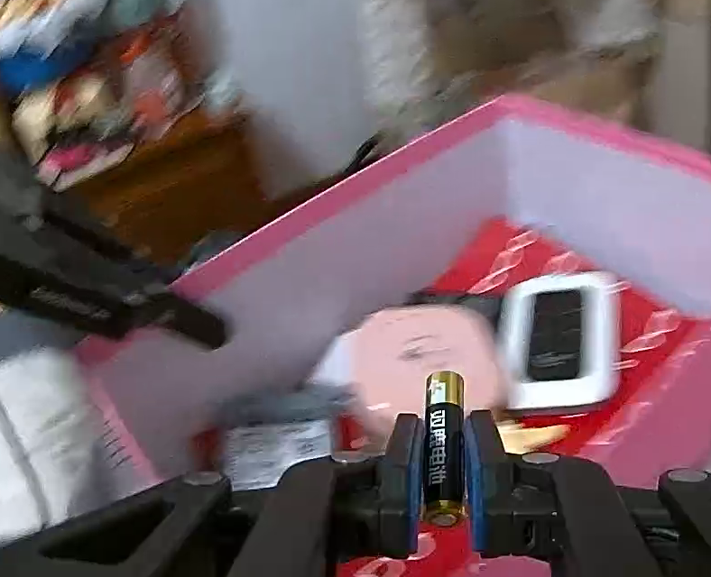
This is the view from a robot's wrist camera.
The surface at <175, 342> vs the surface at <188, 184>: is the first one nearer the camera? Reply YES or NO.
YES.
Which of the surface at <585, 489> and the surface at <313, 77> is at the front, depth-wise?
The surface at <585, 489>.
Camera-to-surface at <32, 55> range?
115.2 centimetres.
